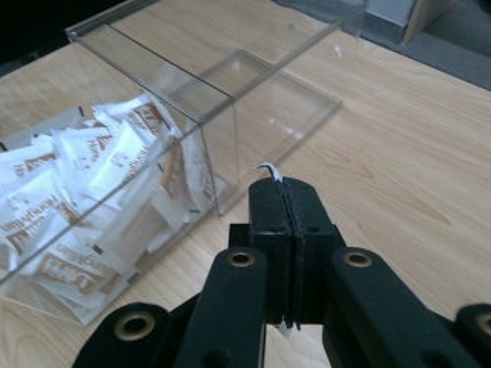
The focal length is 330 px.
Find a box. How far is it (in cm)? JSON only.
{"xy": [224, 69], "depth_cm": 39.8}
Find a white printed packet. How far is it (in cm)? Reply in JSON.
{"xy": [2, 167], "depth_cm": 23.5}
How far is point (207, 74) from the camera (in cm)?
39.3
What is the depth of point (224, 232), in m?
0.275
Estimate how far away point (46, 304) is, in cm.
24.3
